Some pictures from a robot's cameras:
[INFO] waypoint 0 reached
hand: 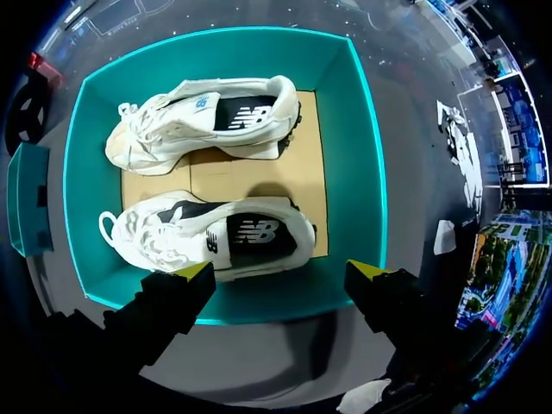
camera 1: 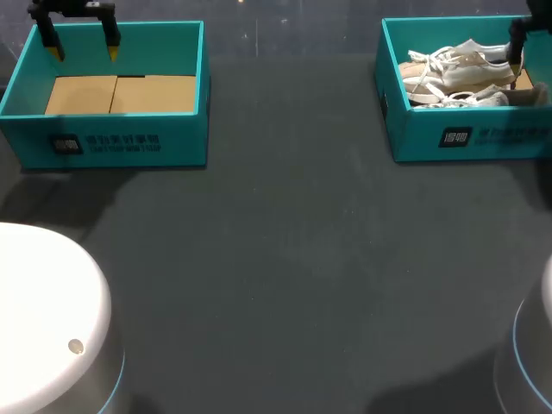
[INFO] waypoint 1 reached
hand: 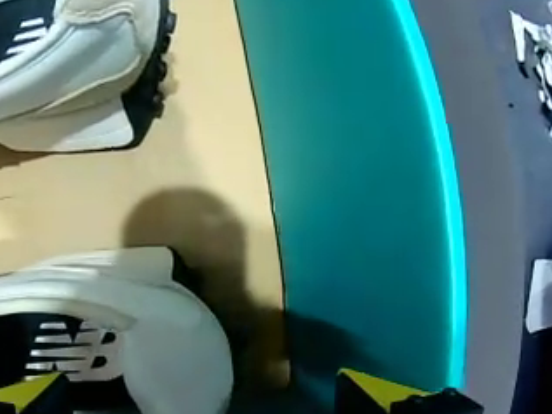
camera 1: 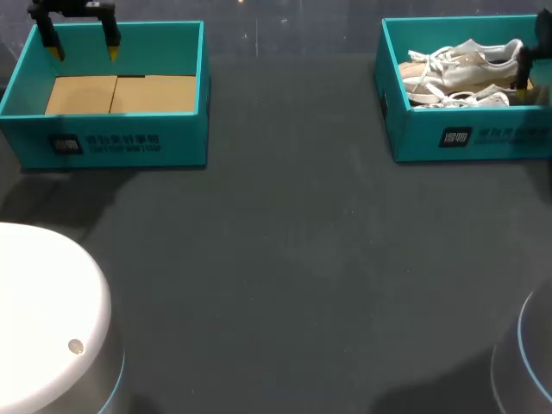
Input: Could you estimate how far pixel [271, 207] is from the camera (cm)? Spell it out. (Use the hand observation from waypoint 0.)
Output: seventeen centimetres
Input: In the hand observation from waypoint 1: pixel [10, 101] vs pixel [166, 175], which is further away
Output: pixel [166, 175]
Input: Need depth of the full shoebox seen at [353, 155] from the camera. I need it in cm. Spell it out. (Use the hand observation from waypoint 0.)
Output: twenty centimetres
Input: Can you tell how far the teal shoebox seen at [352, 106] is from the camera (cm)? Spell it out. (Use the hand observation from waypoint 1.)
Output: thirteen centimetres
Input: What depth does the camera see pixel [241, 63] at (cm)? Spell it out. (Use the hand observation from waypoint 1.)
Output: twenty-two centimetres
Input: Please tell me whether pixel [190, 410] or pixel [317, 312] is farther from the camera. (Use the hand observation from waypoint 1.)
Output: pixel [317, 312]
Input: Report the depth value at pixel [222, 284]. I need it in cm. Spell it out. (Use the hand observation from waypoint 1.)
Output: twenty centimetres
